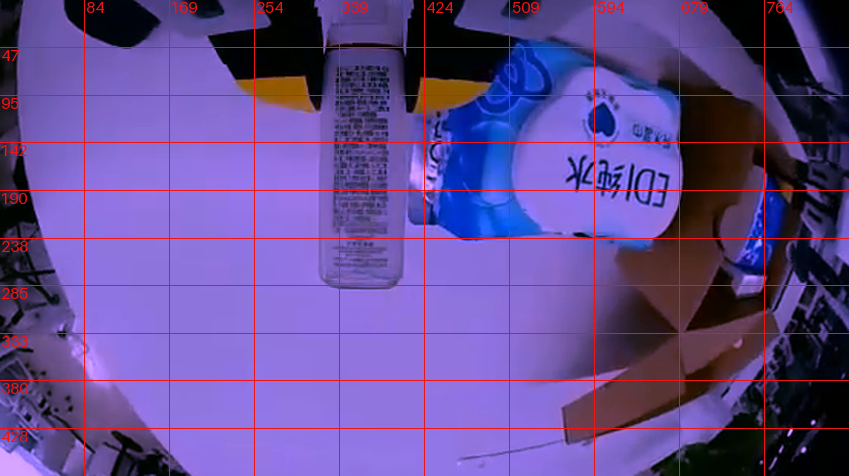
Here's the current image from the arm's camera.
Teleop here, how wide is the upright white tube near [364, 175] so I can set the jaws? 2.7 cm
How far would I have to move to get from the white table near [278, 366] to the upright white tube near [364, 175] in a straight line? 21.9 cm
